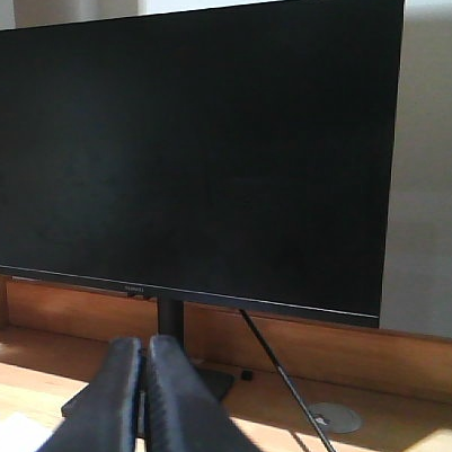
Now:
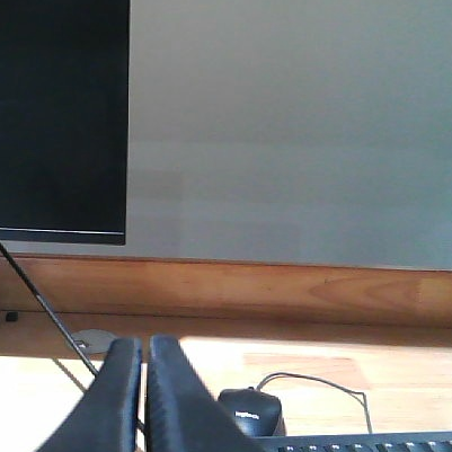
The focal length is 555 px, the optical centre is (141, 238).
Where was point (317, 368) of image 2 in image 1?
out of view
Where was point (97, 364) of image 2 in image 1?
[340, 448]
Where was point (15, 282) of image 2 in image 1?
[252, 340]
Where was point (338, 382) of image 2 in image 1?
out of view
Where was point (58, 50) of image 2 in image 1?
[316, 129]
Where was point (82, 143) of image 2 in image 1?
[336, 220]
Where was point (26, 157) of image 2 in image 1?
[276, 231]
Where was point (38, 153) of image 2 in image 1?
[289, 229]
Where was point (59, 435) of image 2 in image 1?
on the gripper
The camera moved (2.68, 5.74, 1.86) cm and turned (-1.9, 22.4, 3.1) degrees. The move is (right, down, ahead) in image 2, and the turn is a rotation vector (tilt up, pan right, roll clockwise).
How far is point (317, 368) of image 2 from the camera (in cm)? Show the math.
In image 1: out of view, so can't triangulate
Depth by eye: about 61.4 cm
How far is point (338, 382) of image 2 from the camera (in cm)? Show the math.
In image 1: out of view, so can't triangulate
Depth by eye: about 59.0 cm
